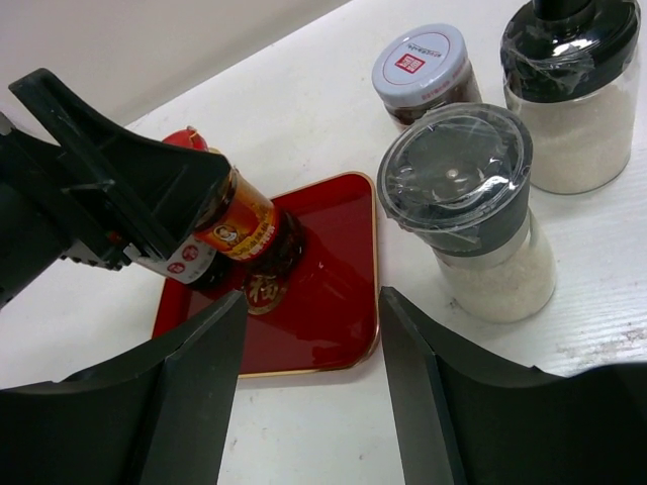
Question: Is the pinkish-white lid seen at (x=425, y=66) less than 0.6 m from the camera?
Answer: Yes.

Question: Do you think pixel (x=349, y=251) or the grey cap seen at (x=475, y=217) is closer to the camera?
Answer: The grey cap seen at (x=475, y=217), I think.

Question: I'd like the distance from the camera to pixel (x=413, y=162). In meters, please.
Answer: Looks like 0.168 m.

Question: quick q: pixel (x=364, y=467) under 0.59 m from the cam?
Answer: Yes.

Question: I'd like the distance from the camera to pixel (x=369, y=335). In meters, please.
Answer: The depth is 0.286 m.

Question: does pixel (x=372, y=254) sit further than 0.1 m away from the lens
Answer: Yes.

